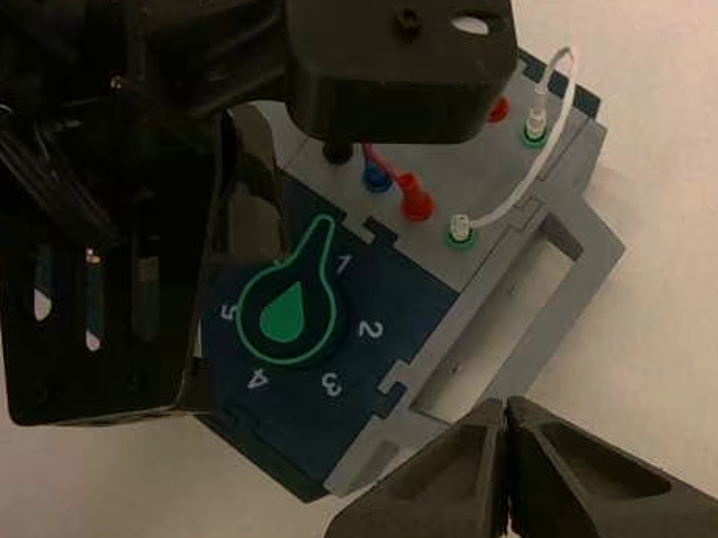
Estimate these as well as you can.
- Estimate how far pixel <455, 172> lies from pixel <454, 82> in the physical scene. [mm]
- Estimated: 165 mm.
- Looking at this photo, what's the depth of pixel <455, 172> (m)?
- Maybe 0.296 m.
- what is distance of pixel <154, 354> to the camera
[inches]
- Looks like 6.7 in.
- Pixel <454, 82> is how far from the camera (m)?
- Roughly 0.134 m.
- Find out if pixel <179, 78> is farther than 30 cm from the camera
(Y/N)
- N.
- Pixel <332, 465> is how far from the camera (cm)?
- 28.0 cm or so.
